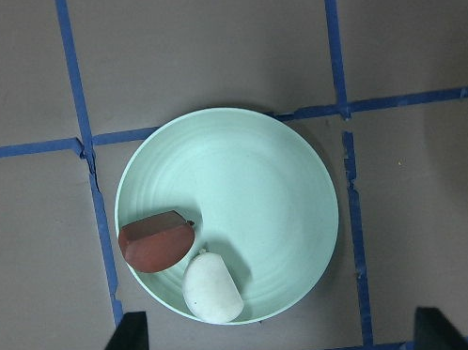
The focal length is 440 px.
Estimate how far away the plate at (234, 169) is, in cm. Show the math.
Actual span ≈ 20.5 cm
Edges: (115, 202), (338, 227)
Apparent span = √((338 − 115)² + (227 − 202)²) = 224 px
Depth = focal length × actual span / apparent span = 440 × 20.5 / 224 = 40.3 cm
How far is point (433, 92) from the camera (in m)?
0.399
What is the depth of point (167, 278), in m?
0.417
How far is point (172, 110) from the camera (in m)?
0.419
